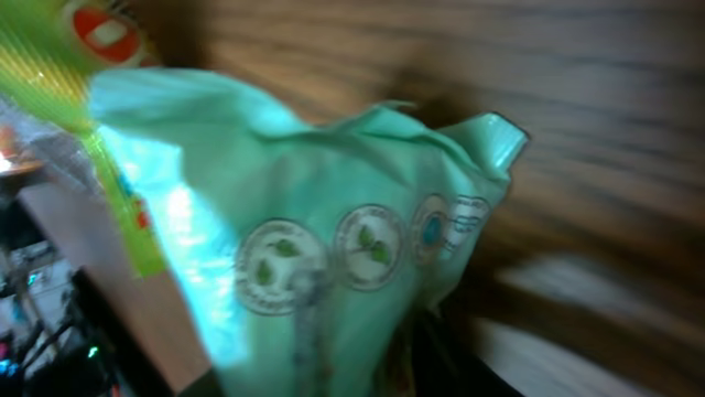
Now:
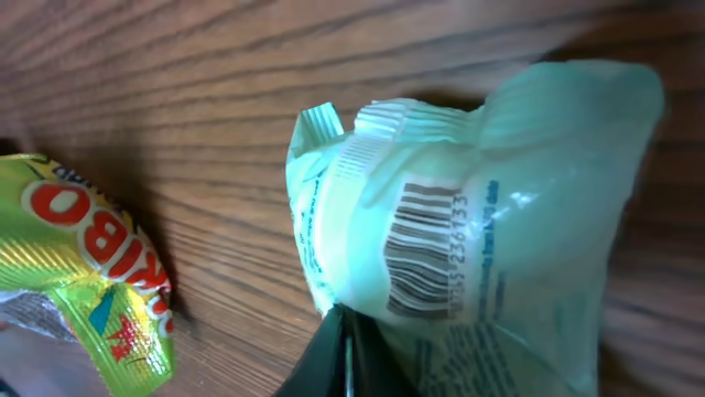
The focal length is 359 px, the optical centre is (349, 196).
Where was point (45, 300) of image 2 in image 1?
[80, 147]
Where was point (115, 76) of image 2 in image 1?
out of view
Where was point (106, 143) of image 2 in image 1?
out of view
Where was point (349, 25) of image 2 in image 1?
out of view
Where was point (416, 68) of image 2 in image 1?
out of view
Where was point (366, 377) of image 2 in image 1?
on the gripper
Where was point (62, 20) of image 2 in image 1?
out of view
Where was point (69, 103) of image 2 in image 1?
out of view
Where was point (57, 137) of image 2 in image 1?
out of view
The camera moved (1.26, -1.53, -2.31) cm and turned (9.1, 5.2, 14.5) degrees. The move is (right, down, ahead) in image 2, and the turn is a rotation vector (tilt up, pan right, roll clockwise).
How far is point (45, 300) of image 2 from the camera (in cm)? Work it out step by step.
In image 1: (80, 147)
Lens distortion: small
Without the rotation = (80, 147) rotated by (-9.1, -5.2, -14.5) degrees = (27, 281)
Disparity in y = 281 - 300 = -19 px
Pixels from centre = 281 - 196 = 85 px
Depth = (focal length * move down - pixels from centre * move ahead) / disparity = (359 * (-1.53) - 85 * (-2.31)) / (-19) = (-549.27 - (-196.35)) / (-19) = -352.92 / (-19) = 18.6 cm
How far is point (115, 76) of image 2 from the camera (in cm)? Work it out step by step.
In image 1: out of view, so can't triangulate
Estimated depth ~ 14.8 cm
